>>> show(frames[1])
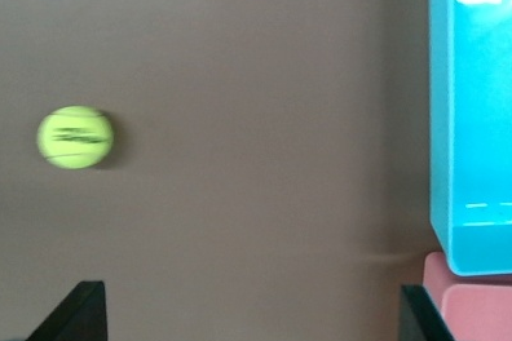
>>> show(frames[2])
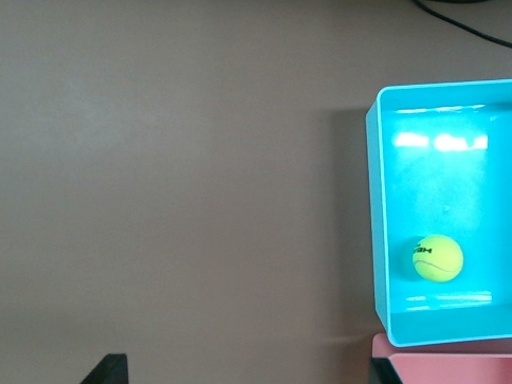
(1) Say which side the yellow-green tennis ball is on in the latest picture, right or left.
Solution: right
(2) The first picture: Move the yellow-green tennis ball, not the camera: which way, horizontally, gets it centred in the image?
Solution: right
